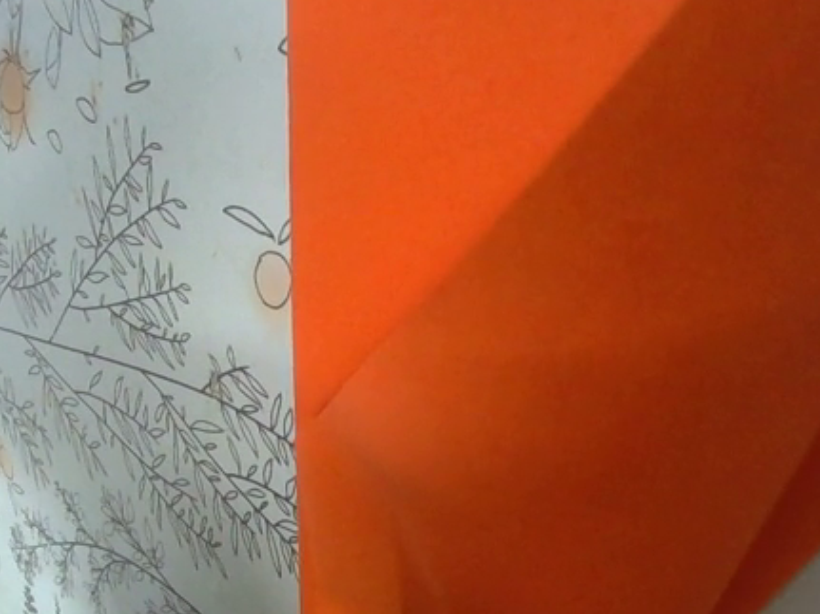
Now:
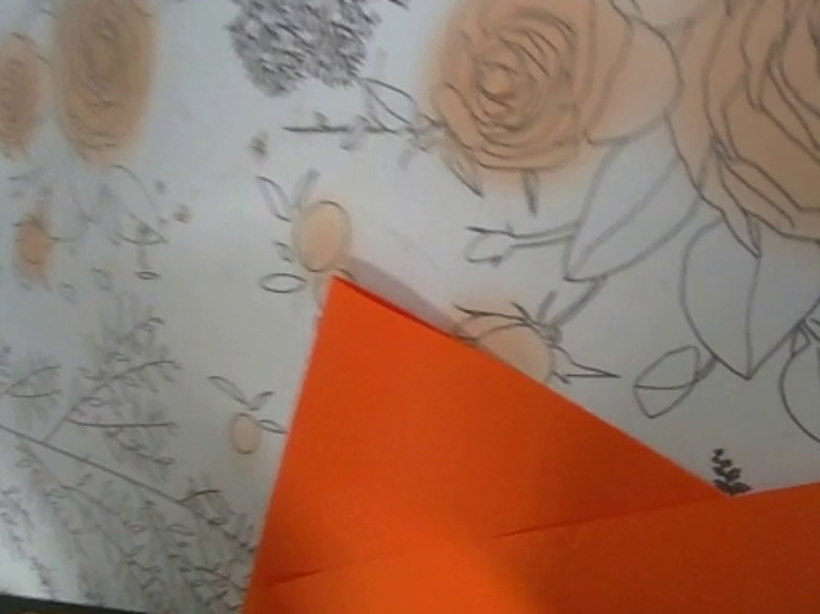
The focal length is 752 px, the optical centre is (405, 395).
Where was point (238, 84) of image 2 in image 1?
out of view
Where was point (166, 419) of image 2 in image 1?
[176, 281]
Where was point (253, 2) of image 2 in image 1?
out of view
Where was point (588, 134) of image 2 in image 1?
out of view
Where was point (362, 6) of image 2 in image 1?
out of view
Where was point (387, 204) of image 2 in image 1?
out of view
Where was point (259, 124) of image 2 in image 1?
out of view
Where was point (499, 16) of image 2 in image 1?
out of view
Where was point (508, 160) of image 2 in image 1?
out of view
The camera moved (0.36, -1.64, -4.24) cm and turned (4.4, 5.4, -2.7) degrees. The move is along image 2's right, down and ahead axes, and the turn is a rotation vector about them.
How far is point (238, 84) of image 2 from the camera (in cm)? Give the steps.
In image 1: out of view, so can't triangulate
Depth by eye ≈ 13.3 cm
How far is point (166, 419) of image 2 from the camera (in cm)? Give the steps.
In image 1: (176, 281)
Lens distortion: small
Without the rotation = (176, 281) rotated by (-4.4, -5.4, 2.7) degrees = (103, 324)
Parallax in y = 324 - 419 = -95 px
Pixels from centre = 324 - 395 = -71 px
Depth = (focal length · move down - pixels from centre · move ahead) / parallax = (752 · (-1.64) - (-71) · (-4.24)) / (-95) = (-1233.28 - 301.04) / (-95) = -1534.32 / (-95) = 16.2 cm
